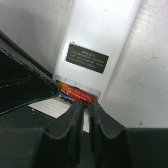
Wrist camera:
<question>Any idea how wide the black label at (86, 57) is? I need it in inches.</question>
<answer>Approximately 0.7 inches.</answer>
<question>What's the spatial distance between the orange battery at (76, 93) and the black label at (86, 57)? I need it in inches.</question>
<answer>Approximately 1.5 inches.</answer>
